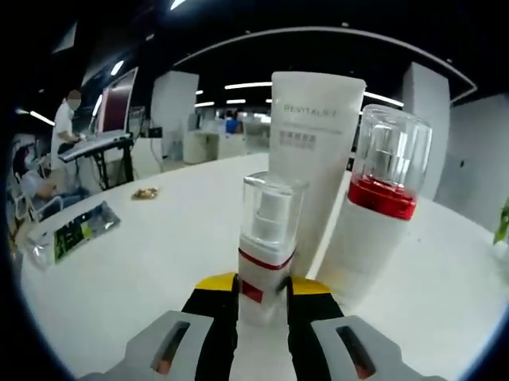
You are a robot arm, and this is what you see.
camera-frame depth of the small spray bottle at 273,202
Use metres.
0.076 m from the camera.
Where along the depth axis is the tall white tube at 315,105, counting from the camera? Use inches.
3.2 in from the camera.
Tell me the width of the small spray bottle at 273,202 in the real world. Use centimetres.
3.0 cm or so.
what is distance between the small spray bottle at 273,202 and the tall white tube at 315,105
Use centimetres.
Somewhere around 6.0 cm.
